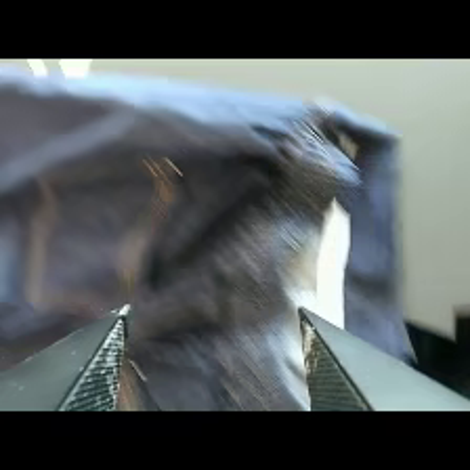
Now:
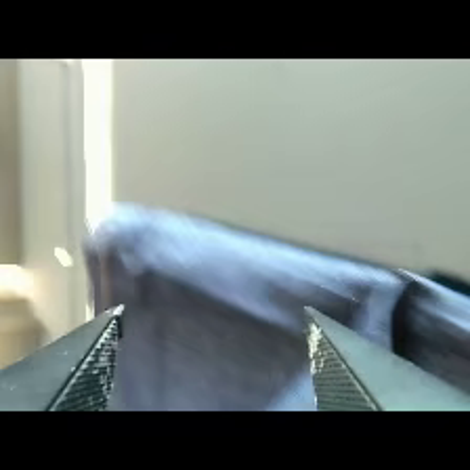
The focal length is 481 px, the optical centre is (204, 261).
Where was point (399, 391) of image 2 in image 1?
on the gripper
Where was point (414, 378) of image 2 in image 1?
on the gripper
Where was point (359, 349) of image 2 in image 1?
on the gripper
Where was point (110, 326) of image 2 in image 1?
on the gripper
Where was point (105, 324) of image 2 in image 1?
on the gripper
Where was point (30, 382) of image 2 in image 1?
on the gripper
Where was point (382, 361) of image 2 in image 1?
on the gripper
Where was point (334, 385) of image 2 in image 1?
on the gripper
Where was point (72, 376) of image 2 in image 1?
on the gripper
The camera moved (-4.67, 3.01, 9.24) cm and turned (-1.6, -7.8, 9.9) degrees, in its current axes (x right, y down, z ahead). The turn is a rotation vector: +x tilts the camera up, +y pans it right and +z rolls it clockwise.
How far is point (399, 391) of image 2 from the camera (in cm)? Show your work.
Same point in image 1: it moves with the camera, so can't triangulate
Depth by eye ≈ 10.9 cm
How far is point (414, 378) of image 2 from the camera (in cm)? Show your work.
Same point in image 1: it moves with the camera, so can't triangulate
Depth by eye ≈ 11.4 cm
